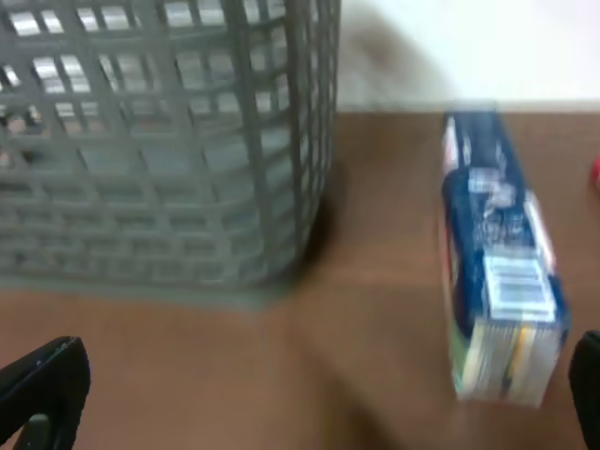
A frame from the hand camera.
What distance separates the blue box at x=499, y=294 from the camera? 20.5 cm
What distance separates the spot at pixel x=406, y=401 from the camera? 24.2 cm
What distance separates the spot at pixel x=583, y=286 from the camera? 29.1 cm
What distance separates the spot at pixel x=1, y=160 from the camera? 24.1 cm
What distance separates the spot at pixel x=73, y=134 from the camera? 21.3 cm
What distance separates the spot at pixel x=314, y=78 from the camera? 25.9 cm
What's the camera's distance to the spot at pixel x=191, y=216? 24.4 cm
